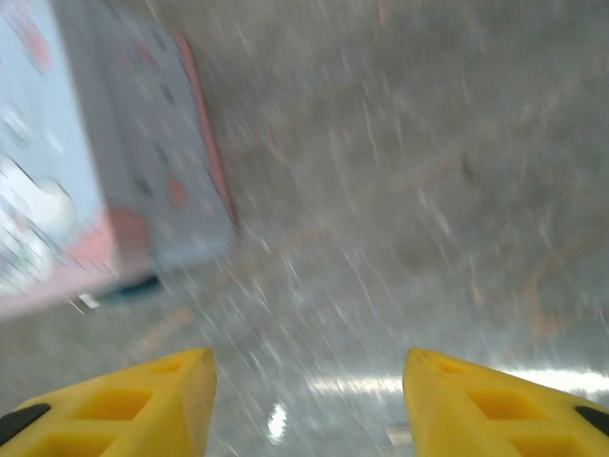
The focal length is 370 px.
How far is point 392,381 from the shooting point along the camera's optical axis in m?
0.168

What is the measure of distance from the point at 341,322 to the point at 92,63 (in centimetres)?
15.3

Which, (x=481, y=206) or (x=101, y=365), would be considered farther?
(x=101, y=365)

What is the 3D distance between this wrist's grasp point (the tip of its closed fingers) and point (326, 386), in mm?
103

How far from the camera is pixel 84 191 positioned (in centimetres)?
13.9

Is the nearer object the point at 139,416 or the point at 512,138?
the point at 139,416

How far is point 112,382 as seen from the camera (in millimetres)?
73

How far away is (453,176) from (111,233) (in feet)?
0.434

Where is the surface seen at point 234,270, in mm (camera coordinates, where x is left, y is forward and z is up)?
(41, 206, -25)

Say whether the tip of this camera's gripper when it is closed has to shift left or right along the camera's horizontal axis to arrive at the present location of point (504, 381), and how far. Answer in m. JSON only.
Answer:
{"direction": "right", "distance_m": 0.038}

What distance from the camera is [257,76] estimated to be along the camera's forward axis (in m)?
0.186

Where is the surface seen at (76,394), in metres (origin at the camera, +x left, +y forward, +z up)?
(0.043, 0.068, -0.031)

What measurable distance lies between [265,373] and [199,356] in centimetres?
13.0

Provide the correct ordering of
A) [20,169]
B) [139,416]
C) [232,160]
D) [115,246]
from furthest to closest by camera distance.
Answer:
1. [232,160]
2. [20,169]
3. [115,246]
4. [139,416]

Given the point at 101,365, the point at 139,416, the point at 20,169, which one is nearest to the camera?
the point at 139,416

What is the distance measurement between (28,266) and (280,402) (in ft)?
0.458

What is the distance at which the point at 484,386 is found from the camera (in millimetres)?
71

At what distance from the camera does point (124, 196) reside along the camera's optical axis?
144 mm

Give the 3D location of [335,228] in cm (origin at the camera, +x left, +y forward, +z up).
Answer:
(-1.3, 17.4, -0.2)

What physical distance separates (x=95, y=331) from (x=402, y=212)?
24.7 cm

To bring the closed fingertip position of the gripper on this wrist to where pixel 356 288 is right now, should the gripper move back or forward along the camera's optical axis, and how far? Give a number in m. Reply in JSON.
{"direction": "forward", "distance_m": 0.079}

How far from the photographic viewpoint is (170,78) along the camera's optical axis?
0.604ft

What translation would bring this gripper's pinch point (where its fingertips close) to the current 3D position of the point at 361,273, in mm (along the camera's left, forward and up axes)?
(-24, 77, 13)

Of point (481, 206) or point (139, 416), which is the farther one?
point (481, 206)

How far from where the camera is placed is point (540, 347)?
139 millimetres

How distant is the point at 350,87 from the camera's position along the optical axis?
163 mm

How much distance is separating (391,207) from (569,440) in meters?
0.111
